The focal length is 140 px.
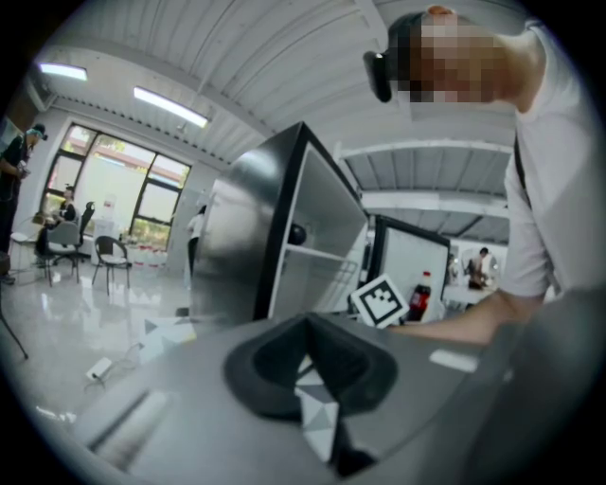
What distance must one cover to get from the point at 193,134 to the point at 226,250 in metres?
3.563

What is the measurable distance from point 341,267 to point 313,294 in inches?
5.99

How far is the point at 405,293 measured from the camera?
0.439 m

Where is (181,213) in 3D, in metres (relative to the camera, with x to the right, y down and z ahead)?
(-2.514, -0.584, 2.347)

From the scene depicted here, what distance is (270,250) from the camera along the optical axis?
0.162 meters

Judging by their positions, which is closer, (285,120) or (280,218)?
(280,218)

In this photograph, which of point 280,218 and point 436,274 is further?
point 436,274

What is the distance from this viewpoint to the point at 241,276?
17.9cm

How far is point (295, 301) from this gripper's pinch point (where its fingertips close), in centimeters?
46.4

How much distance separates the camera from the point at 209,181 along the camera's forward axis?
2947 mm

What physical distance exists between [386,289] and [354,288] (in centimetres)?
28.3

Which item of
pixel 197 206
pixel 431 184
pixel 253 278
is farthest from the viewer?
pixel 197 206

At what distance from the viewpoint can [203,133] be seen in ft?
6.623

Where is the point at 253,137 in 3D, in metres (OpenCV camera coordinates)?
(-0.940, -1.910, 2.183)

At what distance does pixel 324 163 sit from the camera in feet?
0.742

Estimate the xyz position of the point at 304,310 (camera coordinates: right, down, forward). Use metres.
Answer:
(-0.002, 0.274, 0.543)

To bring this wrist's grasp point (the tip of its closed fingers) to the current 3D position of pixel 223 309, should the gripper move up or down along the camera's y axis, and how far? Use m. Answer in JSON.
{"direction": "down", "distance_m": 0.054}

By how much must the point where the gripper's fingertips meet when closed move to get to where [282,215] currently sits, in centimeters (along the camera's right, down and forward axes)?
(-3.5, -8.6, 5.9)

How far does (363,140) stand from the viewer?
153.0 centimetres

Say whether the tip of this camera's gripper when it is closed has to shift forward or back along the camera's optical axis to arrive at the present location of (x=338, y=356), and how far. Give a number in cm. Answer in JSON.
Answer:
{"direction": "back", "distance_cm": 4.3}

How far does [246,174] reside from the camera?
0.765ft

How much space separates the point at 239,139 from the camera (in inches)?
88.53

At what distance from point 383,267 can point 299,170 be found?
1.400 ft

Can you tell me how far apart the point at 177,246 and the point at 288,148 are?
3.358 metres

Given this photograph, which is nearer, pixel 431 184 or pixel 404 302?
pixel 404 302

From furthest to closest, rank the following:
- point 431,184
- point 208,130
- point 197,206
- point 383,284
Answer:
point 197,206, point 208,130, point 431,184, point 383,284

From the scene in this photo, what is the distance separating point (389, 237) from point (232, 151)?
11.454 ft
